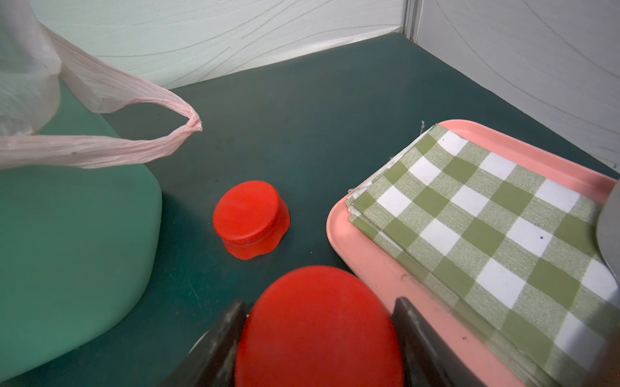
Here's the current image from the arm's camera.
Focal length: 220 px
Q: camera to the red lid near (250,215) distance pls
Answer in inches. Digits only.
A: 8.0
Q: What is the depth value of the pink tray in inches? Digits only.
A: 7.5
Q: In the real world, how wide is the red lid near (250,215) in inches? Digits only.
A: 2.5
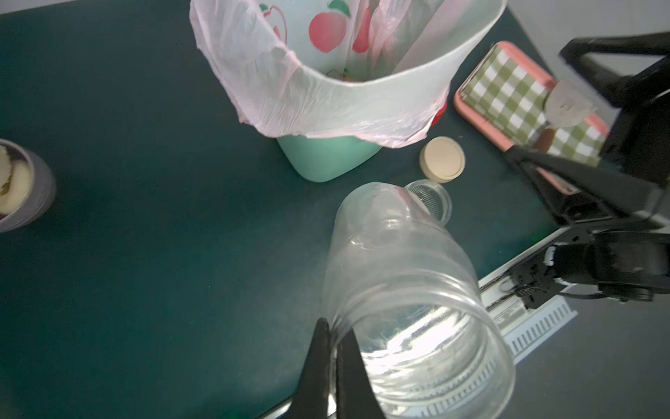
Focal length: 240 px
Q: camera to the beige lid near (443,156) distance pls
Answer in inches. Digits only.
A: 17.0
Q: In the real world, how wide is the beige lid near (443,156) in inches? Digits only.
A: 3.4
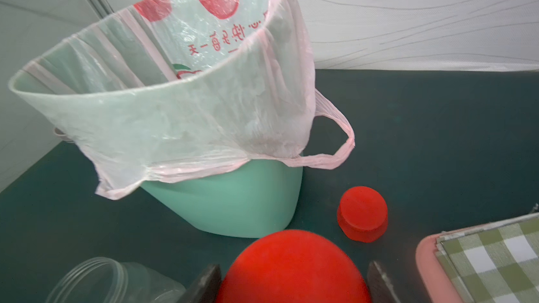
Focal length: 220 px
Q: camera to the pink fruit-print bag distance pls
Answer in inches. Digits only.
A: 5.2
